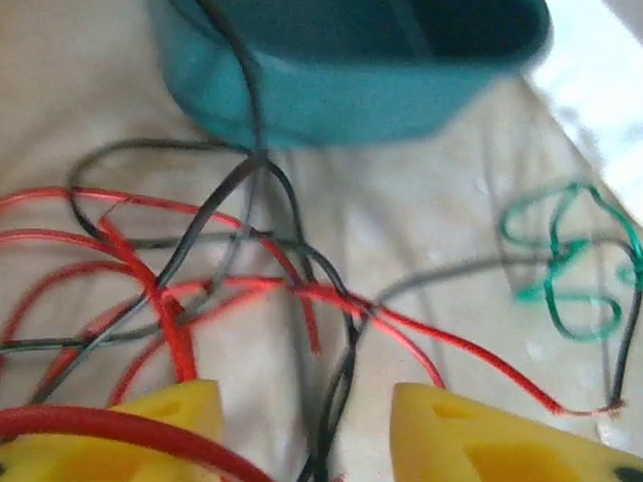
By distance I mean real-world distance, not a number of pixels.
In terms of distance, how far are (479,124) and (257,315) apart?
16.0cm

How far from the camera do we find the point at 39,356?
0.538 feet

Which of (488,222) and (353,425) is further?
(488,222)

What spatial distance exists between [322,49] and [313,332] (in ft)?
0.460

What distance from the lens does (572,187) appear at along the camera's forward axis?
0.283m

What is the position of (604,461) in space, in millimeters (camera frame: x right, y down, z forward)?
(34, 26, 68)

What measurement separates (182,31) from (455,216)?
140mm

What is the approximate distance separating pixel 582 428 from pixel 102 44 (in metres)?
0.247

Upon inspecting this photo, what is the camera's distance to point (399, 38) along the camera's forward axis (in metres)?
0.284

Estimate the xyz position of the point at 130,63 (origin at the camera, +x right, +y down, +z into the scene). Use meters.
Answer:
(-0.079, -0.074, 0.222)

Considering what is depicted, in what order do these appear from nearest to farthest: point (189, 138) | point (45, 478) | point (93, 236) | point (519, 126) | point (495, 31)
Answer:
point (45, 478) → point (93, 236) → point (189, 138) → point (495, 31) → point (519, 126)

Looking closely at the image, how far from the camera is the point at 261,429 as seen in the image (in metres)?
0.178

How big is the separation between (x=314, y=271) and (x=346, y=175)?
4.9 centimetres

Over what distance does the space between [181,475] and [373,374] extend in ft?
0.439

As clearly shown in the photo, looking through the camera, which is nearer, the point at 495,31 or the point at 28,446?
the point at 28,446

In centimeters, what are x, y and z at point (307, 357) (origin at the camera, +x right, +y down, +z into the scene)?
(-0.5, 4.0, 19.3)

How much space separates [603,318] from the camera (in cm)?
25.0

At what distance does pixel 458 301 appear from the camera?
227mm

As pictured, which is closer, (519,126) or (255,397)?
(255,397)

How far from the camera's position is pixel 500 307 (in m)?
0.233

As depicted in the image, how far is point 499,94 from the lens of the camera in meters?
0.297

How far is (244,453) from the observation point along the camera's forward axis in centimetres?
17.3

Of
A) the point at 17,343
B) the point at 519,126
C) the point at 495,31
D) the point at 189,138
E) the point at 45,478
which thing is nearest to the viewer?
the point at 45,478
